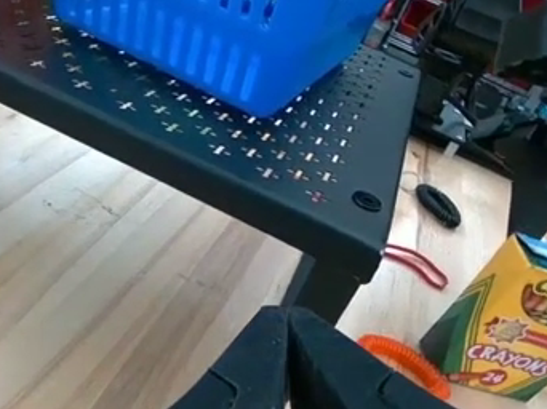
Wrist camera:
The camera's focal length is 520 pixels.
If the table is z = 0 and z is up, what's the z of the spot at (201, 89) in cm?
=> Around 13.8 centimeters
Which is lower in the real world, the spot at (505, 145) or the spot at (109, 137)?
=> The spot at (505, 145)
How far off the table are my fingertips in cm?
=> Around 13.3 centimeters
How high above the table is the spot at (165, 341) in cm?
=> Around 0.0 centimeters
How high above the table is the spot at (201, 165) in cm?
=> Around 13.5 centimeters
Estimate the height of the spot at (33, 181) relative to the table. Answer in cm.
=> Around 0.0 centimeters
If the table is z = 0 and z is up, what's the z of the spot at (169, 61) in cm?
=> Around 14.3 centimeters
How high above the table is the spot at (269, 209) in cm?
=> Around 13.3 centimeters
